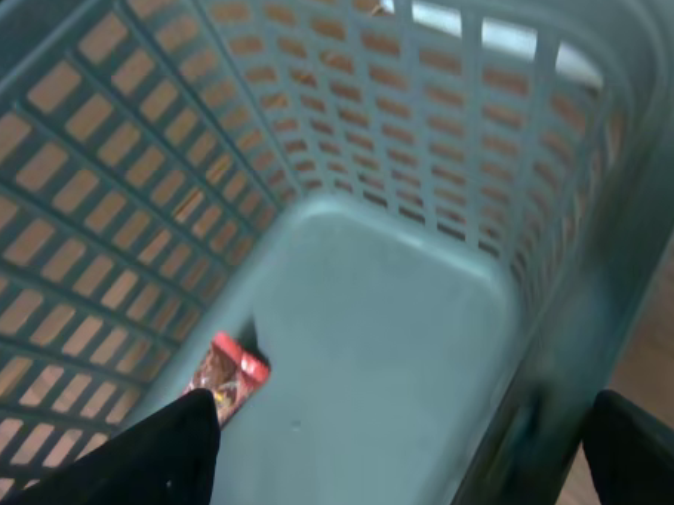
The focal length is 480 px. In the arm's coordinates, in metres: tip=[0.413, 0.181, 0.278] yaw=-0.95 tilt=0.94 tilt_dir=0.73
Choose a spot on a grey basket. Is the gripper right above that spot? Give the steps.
Grey basket: pixel (368, 166)
Going straight down, the gripper lands at: (453, 473)
Error right in the image: about -0.047 m
Error up in the image: about 0.189 m
Image right, in the arm's axes = (cos(yaw), sin(yaw)) = (cos(-0.95), sin(-0.95)) = (0.582, -0.813)
Image up, in the arm's axes = (-sin(yaw), cos(yaw)) = (0.813, 0.582)
Move = error right * image right + error up * image up = -0.047 * (0.582, -0.813) + 0.189 * (0.813, 0.582) = (0.126, 0.148) m
Goal = tip + move = (0.413, 0.181) + (0.126, 0.148) = (0.539, 0.329) m
Length of the move = sqrt(0.126^2 + 0.148^2) = 0.194 m
Lined up (within 0.02 m)? 0.194 >= 0.02, so no
